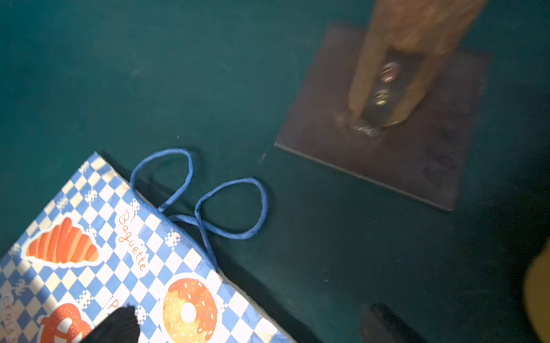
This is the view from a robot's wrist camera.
I'd like to know which is nearer the camera: point (531, 92) or point (380, 247).
In the depth comparison of point (531, 92) and point (380, 247), the closer one is point (380, 247).
Need to know the nearer one: point (279, 261) or point (29, 214).
Comparing how far point (279, 261) and point (29, 214) are from the camera, the nearer is point (279, 261).
Is point (545, 133) more than 0.1 meters from where the picture was taken?
yes
So how far away from us is point (243, 246) in this picture, in metres?
Measured from the camera, point (243, 246) is 0.21 meters away.
